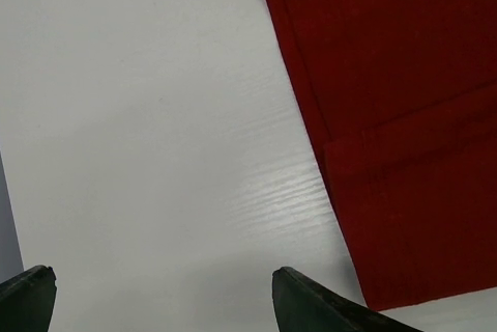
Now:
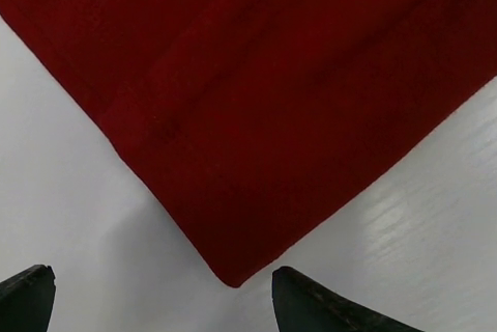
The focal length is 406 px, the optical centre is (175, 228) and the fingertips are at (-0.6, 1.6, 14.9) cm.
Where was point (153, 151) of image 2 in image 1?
[355, 186]
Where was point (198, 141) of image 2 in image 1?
[396, 192]
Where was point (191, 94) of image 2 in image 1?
[408, 156]
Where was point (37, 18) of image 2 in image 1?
[308, 58]
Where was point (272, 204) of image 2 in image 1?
[435, 262]
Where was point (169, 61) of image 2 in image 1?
[401, 126]
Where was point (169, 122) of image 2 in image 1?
[380, 169]
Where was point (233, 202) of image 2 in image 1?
[401, 248]
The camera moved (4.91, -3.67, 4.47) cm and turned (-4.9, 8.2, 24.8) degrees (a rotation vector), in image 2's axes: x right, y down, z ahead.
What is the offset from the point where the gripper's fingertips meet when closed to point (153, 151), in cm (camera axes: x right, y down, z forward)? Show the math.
In image 1: (355, 186)
Lens distortion: small
Corrected for the turn = (355, 186) rotated by (4.9, -8.2, -24.8) degrees = (254, 96)
Shift in x = 254 - 153 = 101 px
Pixels from centre = 254 - 175 = 79 px
Depth = (focal length * move right - pixels from centre * move ahead) / shift = (406 * 4.91 - 79 * 4.47) / 101 = (1993.46 - 353.13) / 101 = 1640.33 / 101 = 16.2 cm
Right of the camera = (x - centre x) * depth / focal length = (153 - 175) * 16.2 / 406 = -0.9 cm
Down from the camera = (y - centre y) * depth / focal length = (151 - 228) * 16.2 / 406 = -3.1 cm
From the fingertips = (right, down, depth) - fingertips = (-0.9, -3.1, 16.2) - (-0.6, 1.6, 14.9) = (-0.3, -4.7, 1.3) cm
If I closed now, would that point be between the fingertips? no
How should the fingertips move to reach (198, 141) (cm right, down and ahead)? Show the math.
In image 1: (396, 192)
Lens distortion: small
Corrected for the turn = (396, 192) rotated by (4.9, -8.2, -24.8) degrees = (290, 87)
Shift in x = 290 - 198 = 92 px
Pixels from centre = 290 - 175 = 115 px
Depth = (focal length * move right - pixels from centre * move ahead) / shift = (406 * 4.91 - 115 * 4.47) / 92 = (1993.46 - 514.05) / 92 = 1479.41 / 92 = 16.1 cm
Right of the camera = (x - centre x) * depth / focal length = (198 - 175) * 16.1 / 406 = 0.9 cm
Down from the camera = (y - centre y) * depth / focal length = (141 - 228) * 16.1 / 406 = -3.5 cm
From the fingertips = (right, down, depth) - fingertips = (0.9, -3.5, 16.1) - (-0.6, 1.6, 14.9) = (1.5, -5.1, 1.2) cm
If I closed now, would that point be between the fingertips? no
